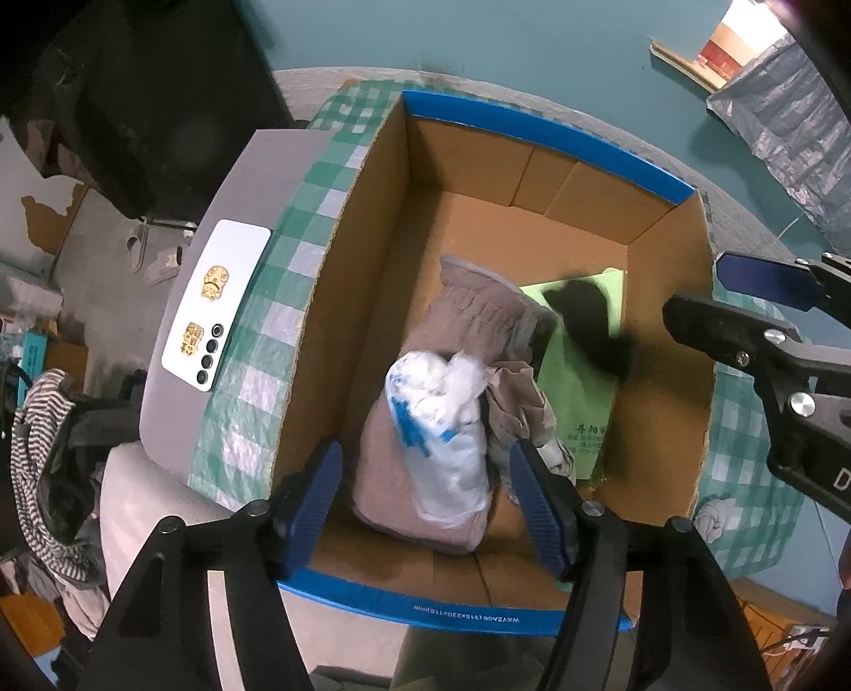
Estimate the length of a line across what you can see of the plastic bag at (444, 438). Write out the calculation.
Physical size ≈ 4.5 cm
Endpoints: (400, 440), (485, 437)
Apparent size = √((485 − 400)² + (440 − 437)²) = 85 px
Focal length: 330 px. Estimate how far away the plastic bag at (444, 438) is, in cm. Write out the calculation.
Distance from the camera = focal length × physical size / apparent size = 330 × 4.5 / 85 = 17.5 cm
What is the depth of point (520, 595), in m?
0.160
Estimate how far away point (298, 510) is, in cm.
7.3
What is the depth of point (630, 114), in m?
0.527
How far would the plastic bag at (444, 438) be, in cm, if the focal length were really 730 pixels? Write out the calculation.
Distance from the camera = focal length × physical size / apparent size = 730 × 4.5 / 85 = 38.6 cm
